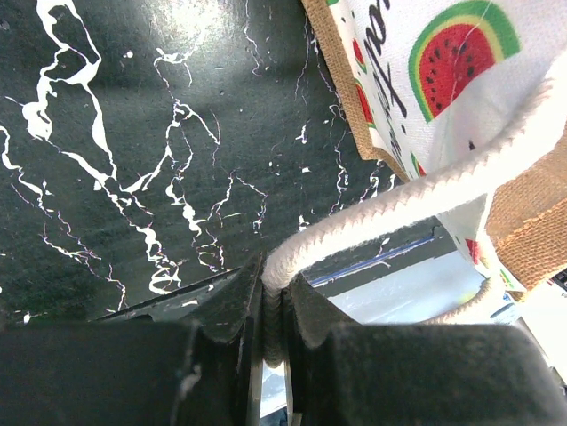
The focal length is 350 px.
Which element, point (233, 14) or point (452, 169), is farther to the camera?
point (233, 14)

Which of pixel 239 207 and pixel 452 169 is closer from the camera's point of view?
pixel 452 169

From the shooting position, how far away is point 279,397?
20.89 inches

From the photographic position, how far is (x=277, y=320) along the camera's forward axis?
10.4cm

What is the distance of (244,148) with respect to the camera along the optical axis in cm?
23.8

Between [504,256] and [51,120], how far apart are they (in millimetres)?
258

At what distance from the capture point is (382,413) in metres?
0.030

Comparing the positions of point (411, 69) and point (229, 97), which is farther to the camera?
point (229, 97)

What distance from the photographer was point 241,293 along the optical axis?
0.313 ft

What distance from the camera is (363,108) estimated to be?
0.820 feet

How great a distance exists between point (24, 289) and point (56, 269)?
0.027m

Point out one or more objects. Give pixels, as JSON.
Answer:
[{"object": "rope handle", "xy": [398, 200]}]

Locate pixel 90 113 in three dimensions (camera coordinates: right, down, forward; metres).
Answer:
(-0.101, -0.052, 0.179)

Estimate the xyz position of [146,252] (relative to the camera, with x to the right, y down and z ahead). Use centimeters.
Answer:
(-10.6, 3.0, 26.5)

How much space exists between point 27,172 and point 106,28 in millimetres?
91

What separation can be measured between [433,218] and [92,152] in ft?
1.251

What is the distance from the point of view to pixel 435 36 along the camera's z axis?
10.3 centimetres

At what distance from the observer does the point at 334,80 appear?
227 millimetres
